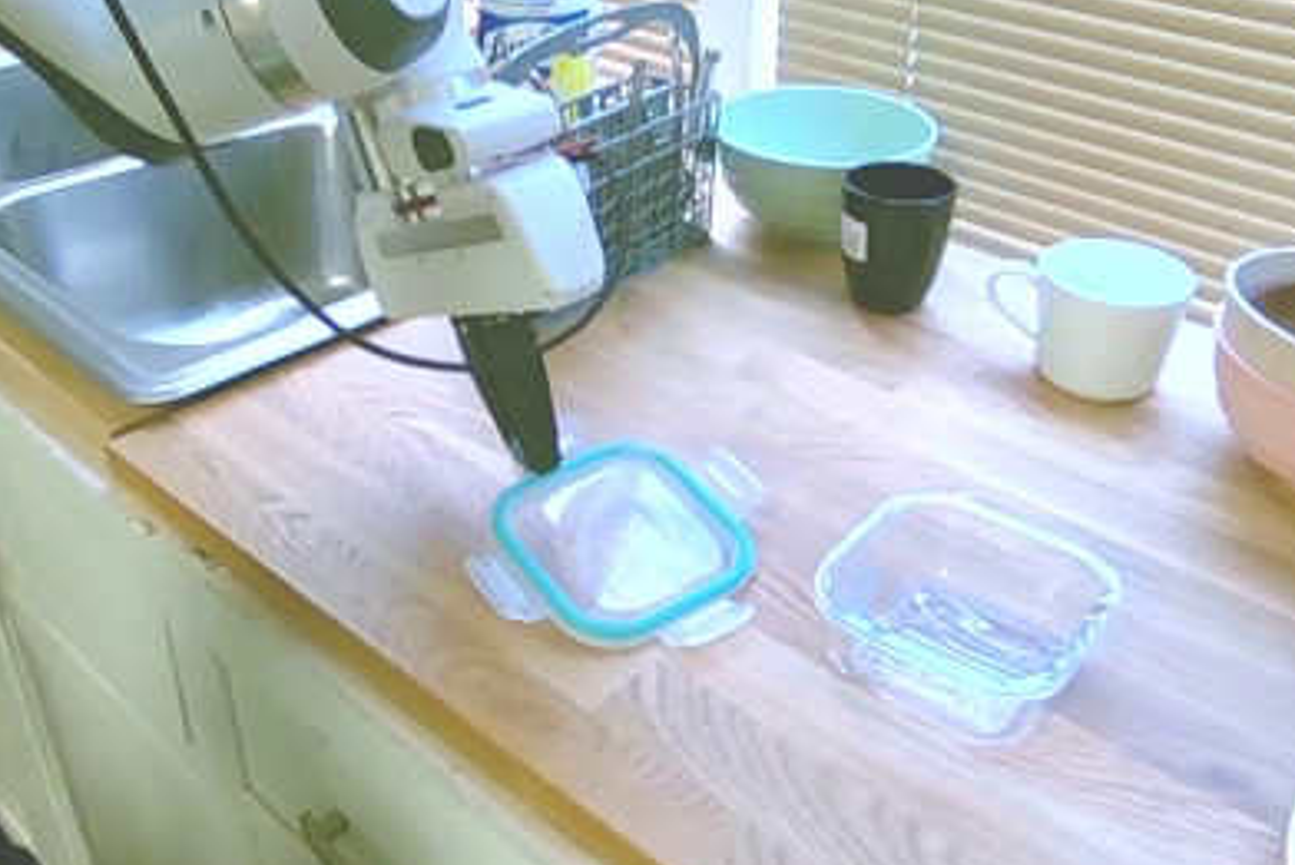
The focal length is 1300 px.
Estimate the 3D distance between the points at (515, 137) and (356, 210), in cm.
17.2
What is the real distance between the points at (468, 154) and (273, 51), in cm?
10.3
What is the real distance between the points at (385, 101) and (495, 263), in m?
0.099
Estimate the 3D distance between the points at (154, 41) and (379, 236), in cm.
21.0
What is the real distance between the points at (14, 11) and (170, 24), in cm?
6.4
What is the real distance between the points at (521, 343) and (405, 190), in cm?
10.5
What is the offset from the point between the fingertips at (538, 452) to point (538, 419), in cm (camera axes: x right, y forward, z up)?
0.1, -1.5, 2.0
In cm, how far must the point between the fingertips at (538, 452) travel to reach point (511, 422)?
2.5
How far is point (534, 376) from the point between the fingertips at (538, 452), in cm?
5.0
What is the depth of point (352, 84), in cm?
60.2
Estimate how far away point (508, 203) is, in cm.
63.4
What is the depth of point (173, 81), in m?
0.593
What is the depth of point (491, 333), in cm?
72.2
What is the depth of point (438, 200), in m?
0.690
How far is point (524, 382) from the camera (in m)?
0.731
